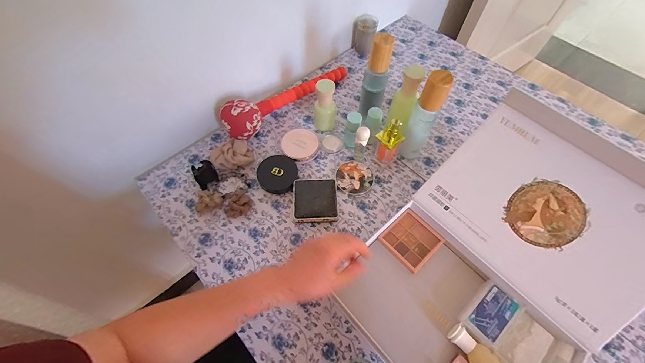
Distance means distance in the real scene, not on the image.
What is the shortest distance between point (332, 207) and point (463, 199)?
201mm

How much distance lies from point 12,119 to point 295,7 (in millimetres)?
469

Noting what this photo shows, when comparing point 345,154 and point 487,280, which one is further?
point 345,154

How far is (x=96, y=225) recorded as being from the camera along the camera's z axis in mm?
598

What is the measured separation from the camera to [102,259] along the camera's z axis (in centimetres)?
66.9

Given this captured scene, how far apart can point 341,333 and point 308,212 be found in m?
0.183

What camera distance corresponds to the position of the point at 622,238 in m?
0.351

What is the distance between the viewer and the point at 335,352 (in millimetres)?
379

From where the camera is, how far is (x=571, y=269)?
1.189 ft

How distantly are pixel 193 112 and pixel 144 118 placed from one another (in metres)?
0.097

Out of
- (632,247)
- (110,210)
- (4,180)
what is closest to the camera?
(632,247)

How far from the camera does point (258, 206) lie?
1.586 feet

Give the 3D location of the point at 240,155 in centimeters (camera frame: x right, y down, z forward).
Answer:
(-14.9, -4.7, 50.0)

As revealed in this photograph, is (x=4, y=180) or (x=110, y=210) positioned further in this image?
(x=110, y=210)

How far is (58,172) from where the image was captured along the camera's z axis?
44.3 centimetres

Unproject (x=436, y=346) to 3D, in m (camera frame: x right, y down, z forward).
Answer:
(0.153, 0.222, 0.371)

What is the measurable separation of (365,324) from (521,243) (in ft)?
0.808

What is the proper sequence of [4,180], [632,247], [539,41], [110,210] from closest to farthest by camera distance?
[632,247] → [4,180] → [110,210] → [539,41]

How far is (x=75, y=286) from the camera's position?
0.665m

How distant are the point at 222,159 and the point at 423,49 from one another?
0.576 meters

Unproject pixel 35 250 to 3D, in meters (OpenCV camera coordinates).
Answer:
(-0.574, 0.138, 0.552)

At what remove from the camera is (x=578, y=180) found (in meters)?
0.375
